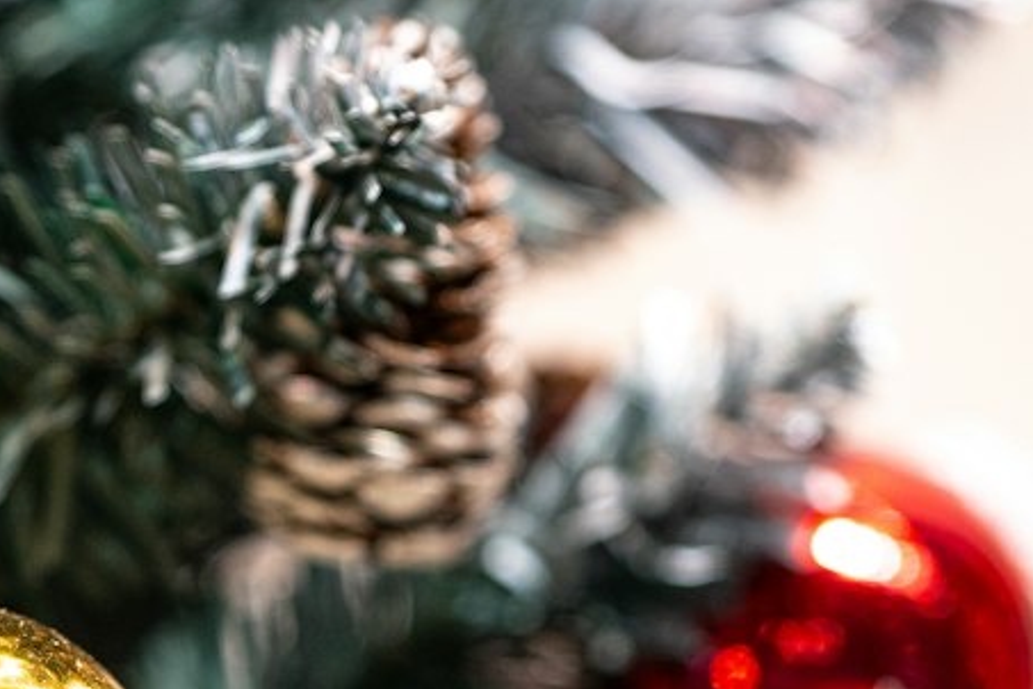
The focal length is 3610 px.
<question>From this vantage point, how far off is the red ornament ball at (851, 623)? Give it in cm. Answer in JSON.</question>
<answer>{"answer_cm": 50.0}</answer>
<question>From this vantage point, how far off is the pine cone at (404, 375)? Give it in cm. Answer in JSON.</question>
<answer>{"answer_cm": 42.4}</answer>
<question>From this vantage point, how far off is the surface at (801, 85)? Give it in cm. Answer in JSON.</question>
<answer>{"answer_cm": 50.9}</answer>
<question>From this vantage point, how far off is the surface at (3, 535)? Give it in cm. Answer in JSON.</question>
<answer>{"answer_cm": 45.2}</answer>
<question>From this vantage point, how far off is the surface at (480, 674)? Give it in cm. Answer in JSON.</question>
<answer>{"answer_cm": 51.5}</answer>
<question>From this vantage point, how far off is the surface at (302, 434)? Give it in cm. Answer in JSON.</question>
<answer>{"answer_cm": 43.0}</answer>
